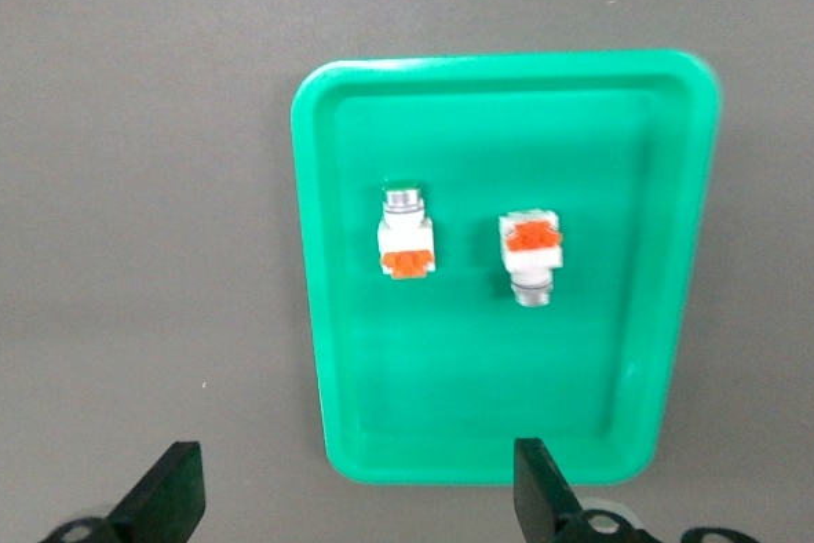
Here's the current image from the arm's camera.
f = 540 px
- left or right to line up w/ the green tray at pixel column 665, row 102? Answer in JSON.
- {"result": "right"}
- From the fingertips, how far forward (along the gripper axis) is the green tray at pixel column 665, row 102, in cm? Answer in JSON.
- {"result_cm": 19.2}
